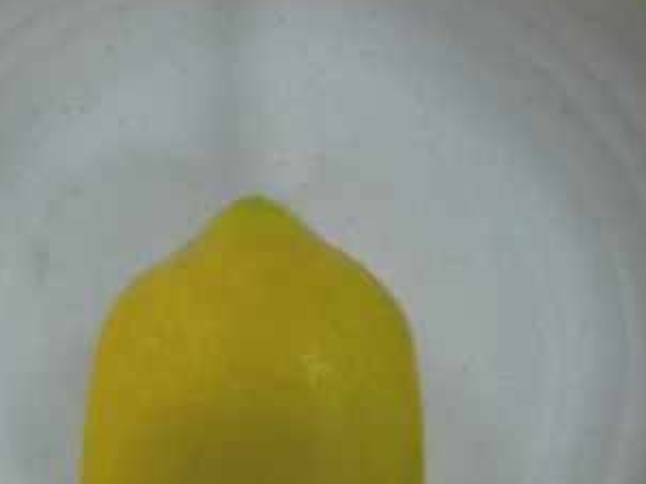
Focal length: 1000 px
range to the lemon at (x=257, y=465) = 14.6 cm
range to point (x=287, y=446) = 14.5 cm
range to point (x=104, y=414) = 15.6 cm
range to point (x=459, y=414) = 20.7 cm
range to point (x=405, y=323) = 19.5 cm
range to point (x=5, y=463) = 20.1 cm
